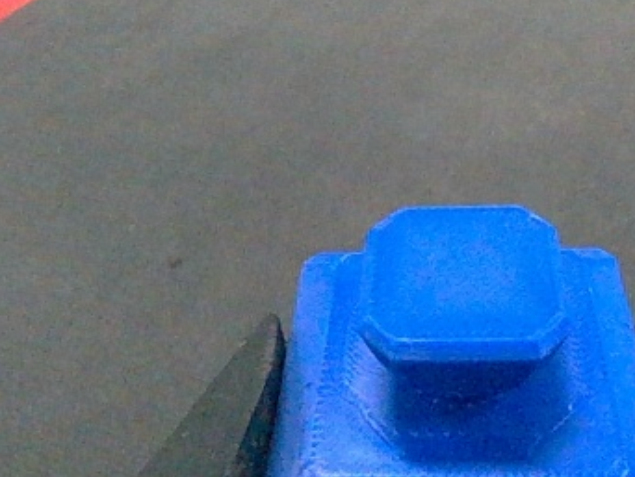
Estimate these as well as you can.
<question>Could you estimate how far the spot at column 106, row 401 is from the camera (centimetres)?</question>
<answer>Around 29.1 cm.</answer>
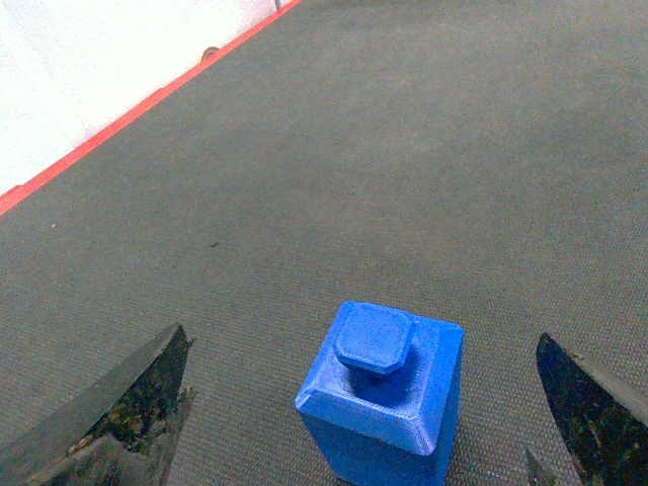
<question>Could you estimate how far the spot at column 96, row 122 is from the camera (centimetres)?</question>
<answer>Around 57.1 cm.</answer>
